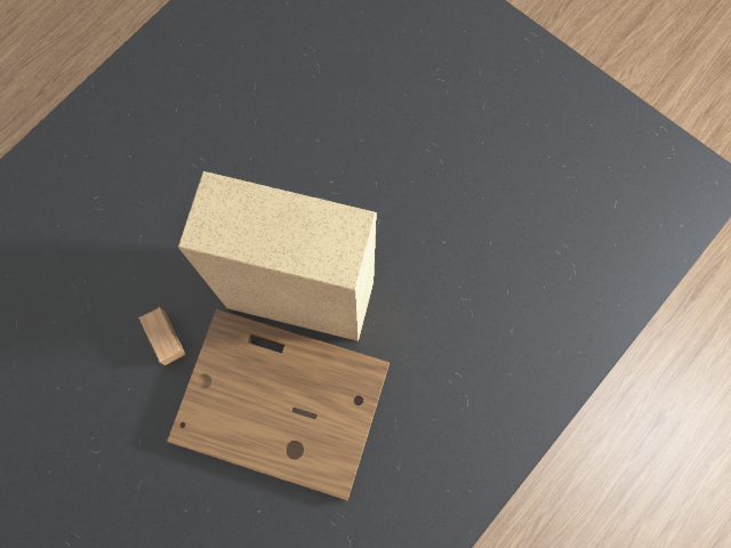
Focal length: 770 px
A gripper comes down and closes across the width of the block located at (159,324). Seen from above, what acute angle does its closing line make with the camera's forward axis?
Around 62 deg.

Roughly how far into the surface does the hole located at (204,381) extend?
Around 3 mm.

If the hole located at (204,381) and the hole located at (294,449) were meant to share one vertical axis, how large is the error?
Around 111 mm.

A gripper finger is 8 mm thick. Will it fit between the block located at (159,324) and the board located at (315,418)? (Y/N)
Y.

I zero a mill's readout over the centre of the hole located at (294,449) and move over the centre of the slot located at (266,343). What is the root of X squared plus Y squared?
Around 107 mm.

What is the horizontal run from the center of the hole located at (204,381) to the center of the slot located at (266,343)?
Around 70 mm.

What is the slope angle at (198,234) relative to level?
Around 0 deg.

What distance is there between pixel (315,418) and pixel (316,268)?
Around 226 mm.

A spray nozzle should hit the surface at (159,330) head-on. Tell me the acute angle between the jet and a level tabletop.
Around 90 deg.

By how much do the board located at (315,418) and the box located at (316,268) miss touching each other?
Around 6 mm.

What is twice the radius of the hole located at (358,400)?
Around 10 mm.

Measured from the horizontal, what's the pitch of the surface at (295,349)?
Around 0 deg.

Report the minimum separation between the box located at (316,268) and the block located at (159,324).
Around 57 mm.

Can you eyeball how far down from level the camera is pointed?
Around 75 deg.

